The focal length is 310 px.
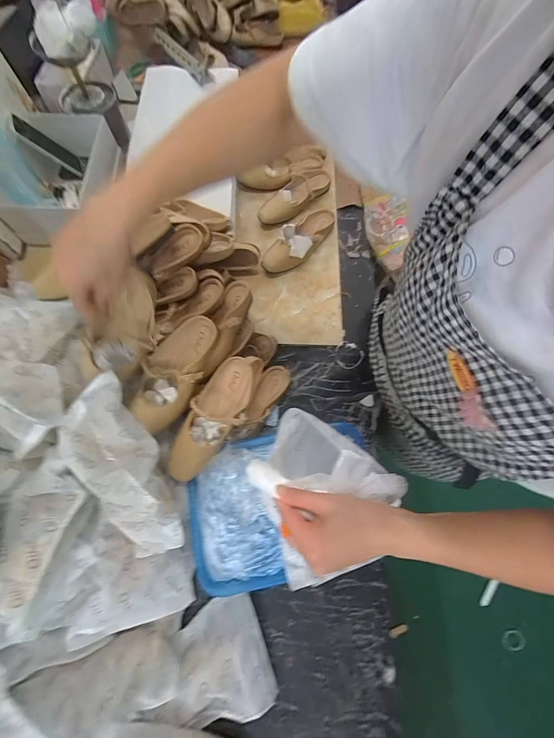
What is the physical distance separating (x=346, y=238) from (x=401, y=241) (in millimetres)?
333

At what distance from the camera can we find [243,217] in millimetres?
823

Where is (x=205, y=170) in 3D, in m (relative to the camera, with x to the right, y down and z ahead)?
(-0.074, -0.204, 0.318)

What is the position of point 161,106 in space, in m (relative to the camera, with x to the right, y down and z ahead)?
(-0.310, -0.706, 0.831)

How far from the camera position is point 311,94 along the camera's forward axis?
10.33 inches

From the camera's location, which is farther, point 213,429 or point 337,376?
point 337,376

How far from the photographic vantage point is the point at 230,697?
48.4cm

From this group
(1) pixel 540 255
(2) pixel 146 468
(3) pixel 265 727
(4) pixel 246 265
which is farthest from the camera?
(4) pixel 246 265

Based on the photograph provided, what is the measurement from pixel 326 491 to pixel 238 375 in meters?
0.289

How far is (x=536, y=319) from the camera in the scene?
0.207 m

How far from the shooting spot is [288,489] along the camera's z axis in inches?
13.15

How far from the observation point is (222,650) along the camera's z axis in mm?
500

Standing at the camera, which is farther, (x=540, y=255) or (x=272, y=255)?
(x=272, y=255)

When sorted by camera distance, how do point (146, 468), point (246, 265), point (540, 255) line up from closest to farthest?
point (540, 255) → point (146, 468) → point (246, 265)

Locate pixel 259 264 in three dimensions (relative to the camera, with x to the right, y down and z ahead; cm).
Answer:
(-4.2, -25.6, 75.7)

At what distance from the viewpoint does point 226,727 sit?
1.614 feet

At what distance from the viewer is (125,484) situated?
1.375 ft

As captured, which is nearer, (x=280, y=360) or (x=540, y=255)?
(x=540, y=255)

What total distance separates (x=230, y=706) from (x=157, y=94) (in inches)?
52.25

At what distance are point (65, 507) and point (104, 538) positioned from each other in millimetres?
81

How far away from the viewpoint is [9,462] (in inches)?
16.01

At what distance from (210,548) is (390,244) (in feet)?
3.402

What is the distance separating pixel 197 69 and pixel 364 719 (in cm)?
146.7
